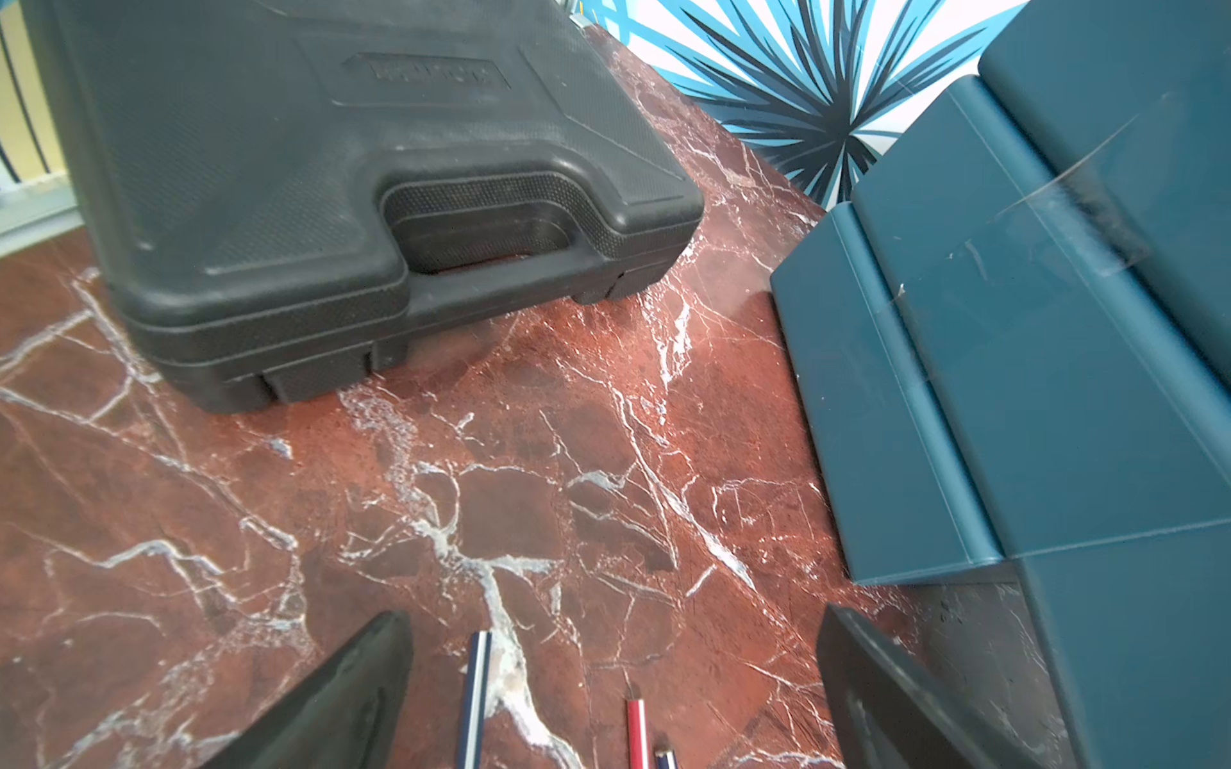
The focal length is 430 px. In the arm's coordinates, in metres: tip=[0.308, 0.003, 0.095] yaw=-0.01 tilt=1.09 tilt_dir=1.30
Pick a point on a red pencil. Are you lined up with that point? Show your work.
Red pencil: at (635, 711)
Going straight down, the gripper lands at: (514, 644)
Gap right in the picture ≈ 0.046 m
Gap up in the picture ≈ -0.020 m
Picture right, in the arm's axes = (cos(yaw), sin(yaw)) = (cos(-0.01), sin(-0.01)) = (1.000, -0.010)
Picture up, in the arm's axes = (-sin(yaw), cos(yaw)) = (0.010, 1.000)
Move = gap right × picture right + gap up × picture up = 0.046 × (1.000, -0.010) + (-0.020) × (0.010, 1.000) = (0.046, -0.020) m
New position = tip + move = (0.308, 0.003) + (0.046, -0.020) = (0.354, -0.017) m
Distance to move = √(0.046² + (-0.020)²) = 0.050 m
Lined up (within 0.02 m)? 0.050 ≥ 0.02, so no
